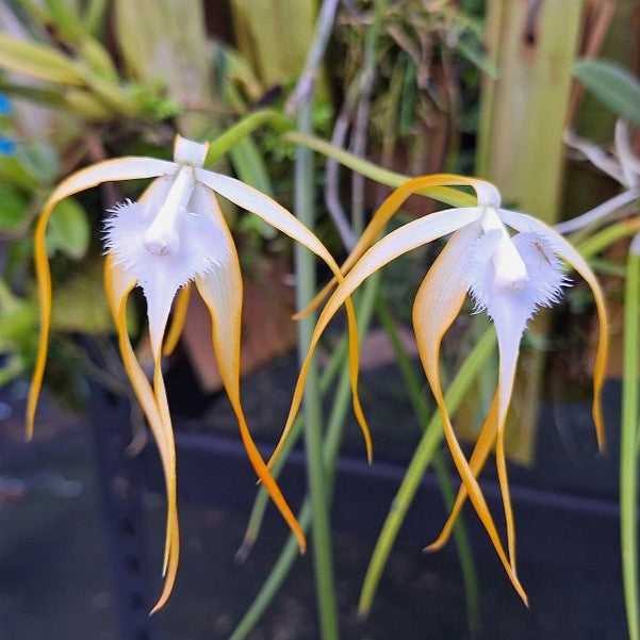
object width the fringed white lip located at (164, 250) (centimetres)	2.3
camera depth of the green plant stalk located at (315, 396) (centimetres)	21.5
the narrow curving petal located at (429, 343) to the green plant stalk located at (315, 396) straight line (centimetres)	5.7
